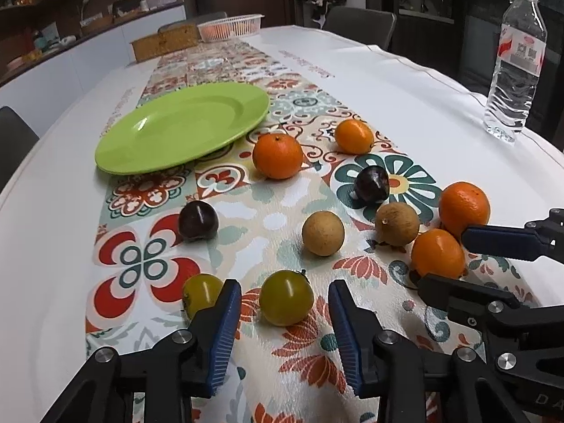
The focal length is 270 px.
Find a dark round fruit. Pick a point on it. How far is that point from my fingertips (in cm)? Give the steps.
Where the fingertips would meet: at (284, 288), depth ≈ 13.1 cm
Dark round fruit: at (198, 221), depth ≈ 16.8 cm
Ahead = object depth − fingertip depth = 16.8 − 13.1 = 3.7 cm
Right of the fingertips ≈ -5.5 cm
Down from the fingertips ≈ -3.2 cm
Straight-line distance = √(ahead² + right² + down²) = √(3.7² + (-5.5)² + (-3.2)²) = 7.4 cm
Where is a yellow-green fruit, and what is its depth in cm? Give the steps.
Position in the image: (286, 299)
Edges: (275, 272), (295, 323)
Apparent span = √((295 − 275)² + (323 − 272)²) = 55 px
True span ≈ 2.7 cm
Depth = focal length × true span ÷ apparent span = 270 × 2.7 ÷ 55 = 13.3 cm
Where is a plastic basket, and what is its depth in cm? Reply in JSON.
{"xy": [244, 25], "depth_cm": 79.7}
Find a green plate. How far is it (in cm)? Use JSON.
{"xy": [181, 126], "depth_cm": 29.8}
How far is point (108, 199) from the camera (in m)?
0.223
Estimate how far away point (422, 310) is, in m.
0.132
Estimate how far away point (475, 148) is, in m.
0.244
